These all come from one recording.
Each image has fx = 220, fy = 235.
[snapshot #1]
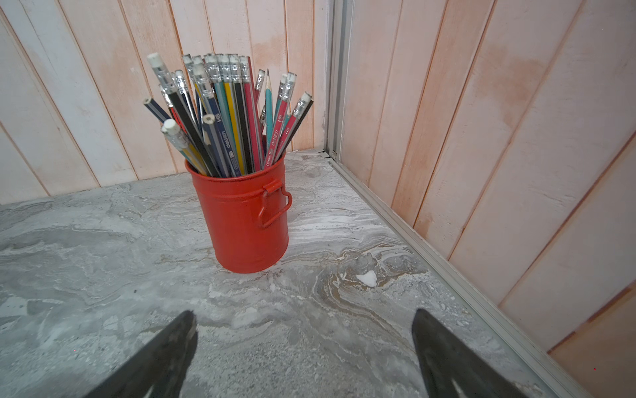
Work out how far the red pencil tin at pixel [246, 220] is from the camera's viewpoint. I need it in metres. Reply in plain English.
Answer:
The distance between the lens and the red pencil tin at pixel [246, 220] is 0.207 m.
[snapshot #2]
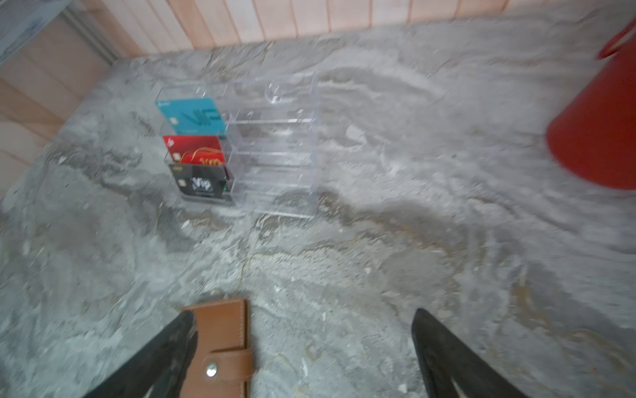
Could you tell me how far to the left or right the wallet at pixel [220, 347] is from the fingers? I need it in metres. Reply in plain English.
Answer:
The horizontal offset in the image from the tool tip to the wallet at pixel [220, 347] is 0.075 m left.
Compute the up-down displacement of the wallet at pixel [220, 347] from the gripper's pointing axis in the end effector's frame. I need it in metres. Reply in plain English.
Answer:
From the hand camera's perspective, the wallet at pixel [220, 347] is offset from the gripper centerline by 0.124 m down.
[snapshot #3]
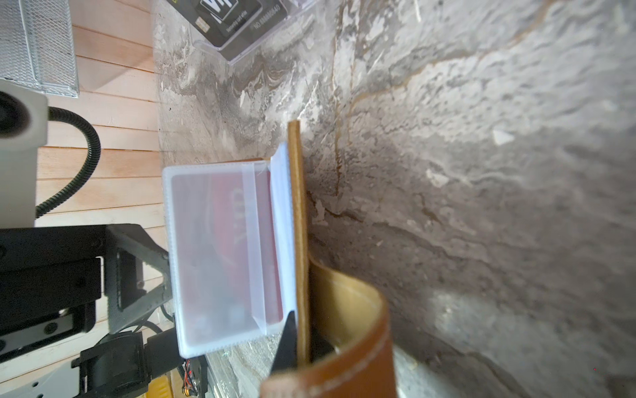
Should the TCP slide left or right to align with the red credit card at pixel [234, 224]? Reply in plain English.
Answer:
With the gripper as reference, the red credit card at pixel [234, 224] sits to the left.
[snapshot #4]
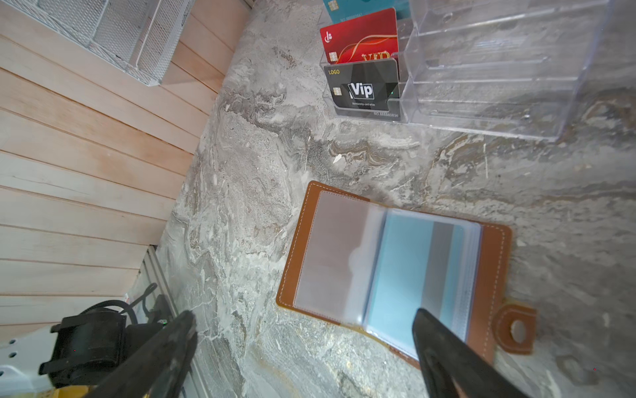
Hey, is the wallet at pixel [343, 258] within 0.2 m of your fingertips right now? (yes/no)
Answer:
yes
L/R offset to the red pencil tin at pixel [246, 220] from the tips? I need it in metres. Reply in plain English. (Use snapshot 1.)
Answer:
Centering the tool tip on the red pencil tin at pixel [246, 220] calls for a sideways translation of 0.051 m left.
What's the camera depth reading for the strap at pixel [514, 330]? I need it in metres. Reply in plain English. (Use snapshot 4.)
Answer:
The z-distance from the camera to the strap at pixel [514, 330] is 0.107 m.
